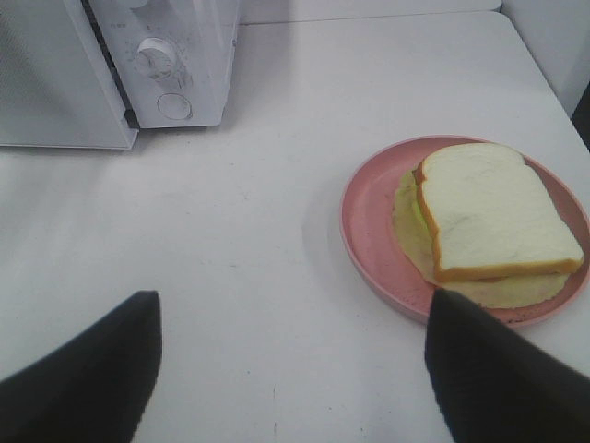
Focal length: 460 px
> Along the camera axes (x right, y down, z forward), how far is the round button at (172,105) from the camera in each direction? Give signed values in inches.
(-5.2, -4.2, 19.6)
